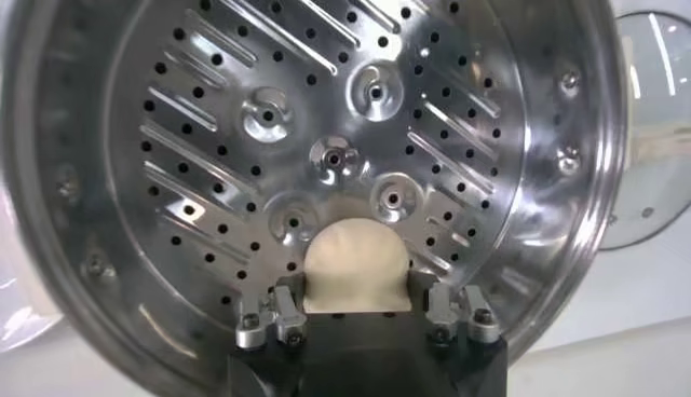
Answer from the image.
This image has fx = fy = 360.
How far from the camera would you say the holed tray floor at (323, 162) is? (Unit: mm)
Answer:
240 mm.
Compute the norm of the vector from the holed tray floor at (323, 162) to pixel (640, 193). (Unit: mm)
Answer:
463 mm.
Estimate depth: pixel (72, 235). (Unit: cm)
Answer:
17.4 cm.
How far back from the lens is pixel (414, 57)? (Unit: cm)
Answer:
23.4 cm.
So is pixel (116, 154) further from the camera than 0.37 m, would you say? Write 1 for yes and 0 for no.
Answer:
0
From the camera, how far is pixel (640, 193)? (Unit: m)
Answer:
0.465 m.
